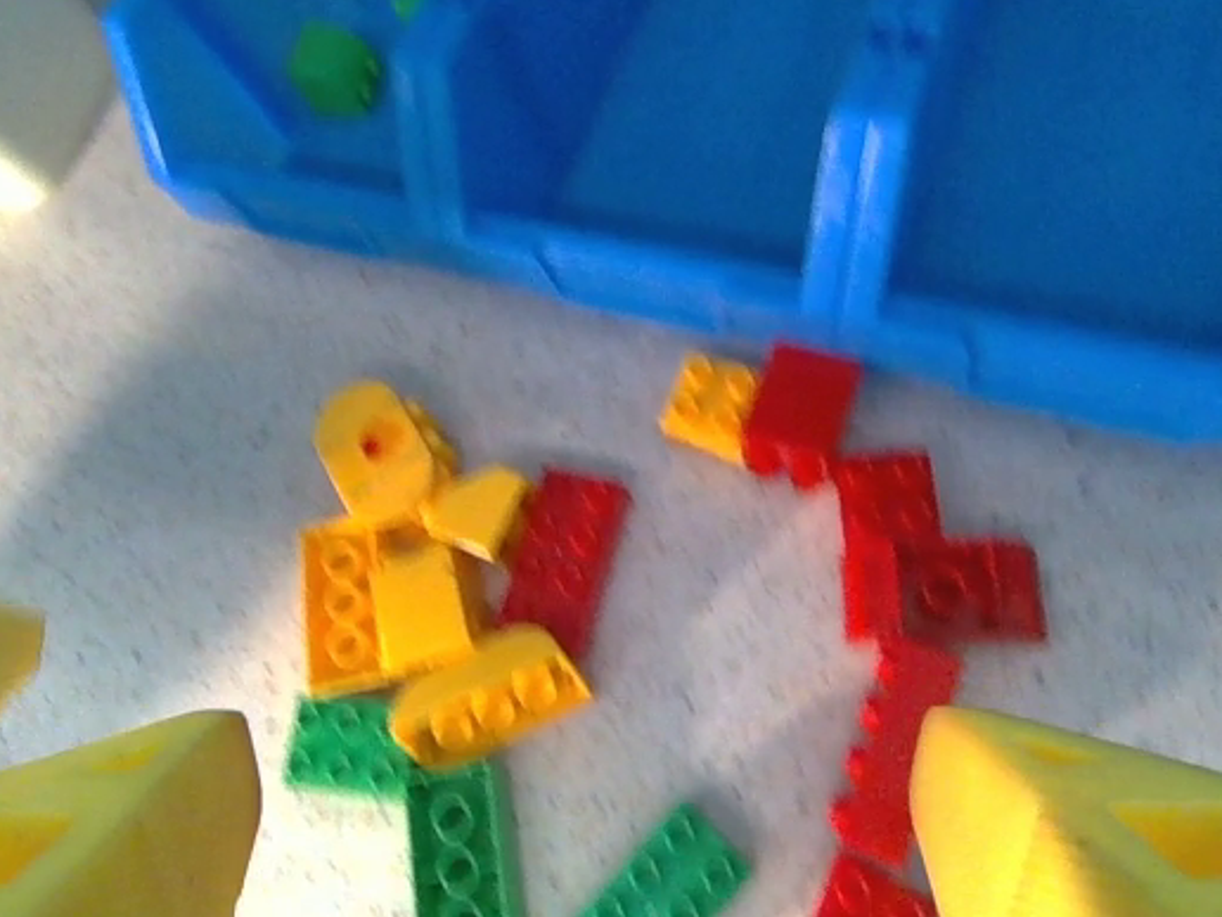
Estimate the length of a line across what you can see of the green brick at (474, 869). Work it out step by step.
Real span ≈ 3.4 cm
Opposite edges: (413, 875), (516, 865)
Span in the image = √((516 − 413)² + (875 − 865)²) = 103 px
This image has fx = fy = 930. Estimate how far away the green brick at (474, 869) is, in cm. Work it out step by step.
Distance from the camera = focal length × real span ÷ span in the image = 930 × 3.4 ÷ 103 = 30.7 cm
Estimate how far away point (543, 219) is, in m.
0.405
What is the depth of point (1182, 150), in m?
0.350
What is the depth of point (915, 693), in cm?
27.6
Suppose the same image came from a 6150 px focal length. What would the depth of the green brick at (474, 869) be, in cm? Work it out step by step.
Distance from the camera = focal length × real span ÷ span in the image = 6150 × 3.4 ÷ 103 = 203.0 cm
